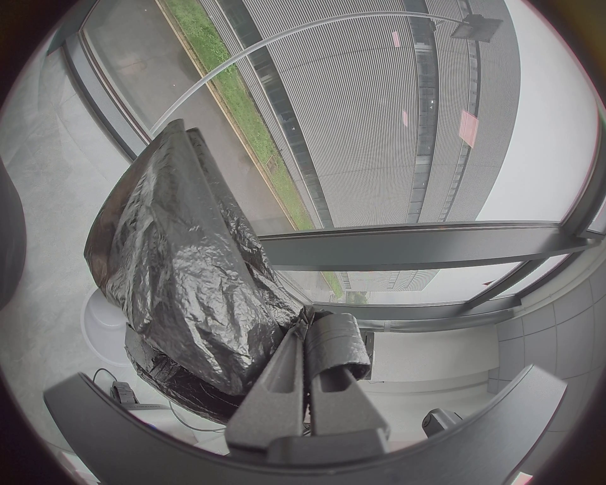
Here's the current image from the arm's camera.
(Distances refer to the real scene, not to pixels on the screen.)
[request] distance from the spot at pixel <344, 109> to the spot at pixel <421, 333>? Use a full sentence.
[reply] The spot at pixel <421, 333> lies at a distance from the spot at pixel <344, 109> of about 99.2in.
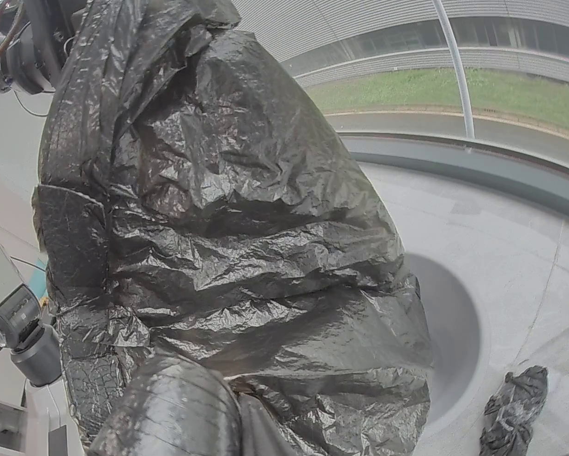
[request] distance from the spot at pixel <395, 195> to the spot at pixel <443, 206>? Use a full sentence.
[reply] The spot at pixel <443, 206> lies at a distance from the spot at pixel <395, 195> of about 5.1in.
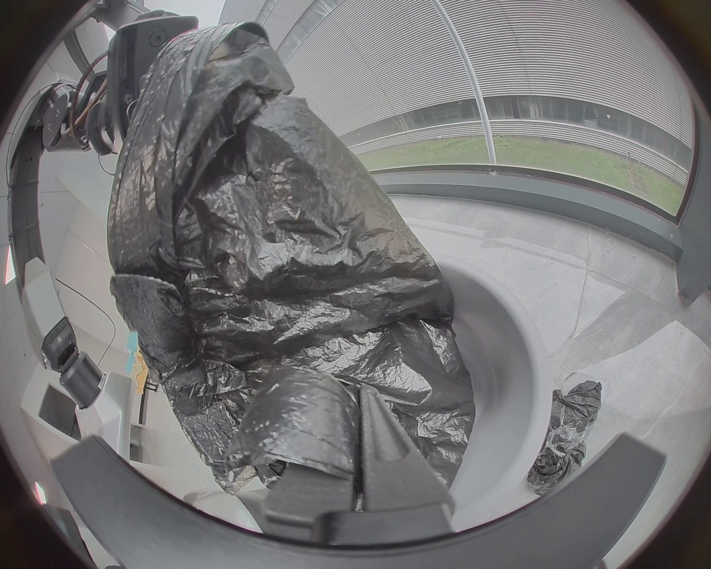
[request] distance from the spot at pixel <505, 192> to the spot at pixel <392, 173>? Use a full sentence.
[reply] The spot at pixel <392, 173> lies at a distance from the spot at pixel <505, 192> of about 15.6in.
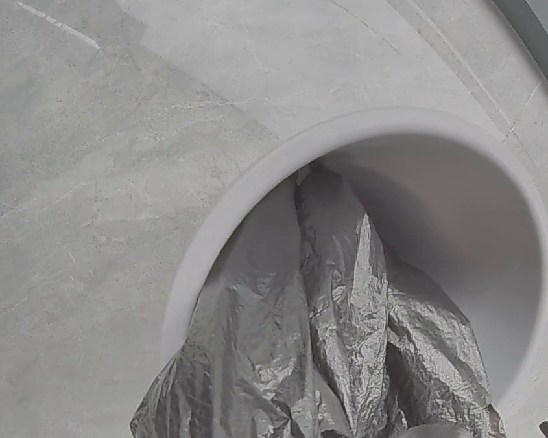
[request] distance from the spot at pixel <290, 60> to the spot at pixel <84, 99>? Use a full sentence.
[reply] The spot at pixel <84, 99> lies at a distance from the spot at pixel <290, 60> of about 7.9in.
